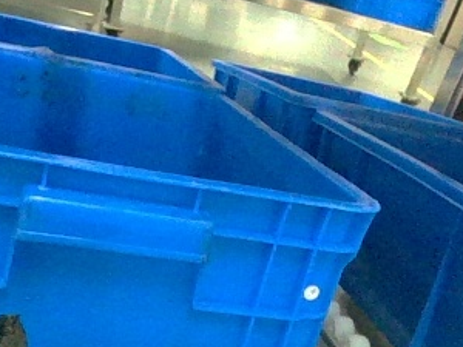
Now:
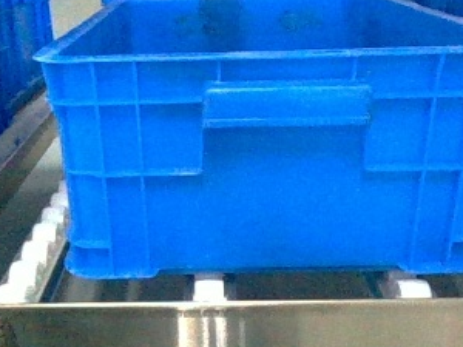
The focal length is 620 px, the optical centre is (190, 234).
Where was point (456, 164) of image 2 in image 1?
[285, 313]
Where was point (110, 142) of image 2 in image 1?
out of view
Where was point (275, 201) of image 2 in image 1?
[89, 327]
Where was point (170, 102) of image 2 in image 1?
out of view
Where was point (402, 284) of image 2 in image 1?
out of view
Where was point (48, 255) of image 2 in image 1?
out of view
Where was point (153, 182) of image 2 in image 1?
out of view
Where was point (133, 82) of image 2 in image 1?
out of view
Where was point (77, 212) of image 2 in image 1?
out of view
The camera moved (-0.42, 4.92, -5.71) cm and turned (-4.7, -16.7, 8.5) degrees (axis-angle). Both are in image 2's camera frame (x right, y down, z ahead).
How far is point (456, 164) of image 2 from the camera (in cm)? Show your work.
In image 1: (285, 313)
Lens distortion: small
Without the rotation = (285, 313) rotated by (4.7, 16.7, -8.5) degrees = (491, 236)
Parallax in y = 236 - 164 = 72 px
Pixels from centre = 236 - 234 = 2 px
Depth = (focal length * move down - pixels from centre * move ahead) / parallax = (620 * 4.92 - 2 * (-5.71)) / 72 = (3050.4 - (-11.42)) / 72 = 3061.82 / 72 = 42.5 cm
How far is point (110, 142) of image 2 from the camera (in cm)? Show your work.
In image 1: out of view, so can't triangulate
Estimated depth: about 41.3 cm
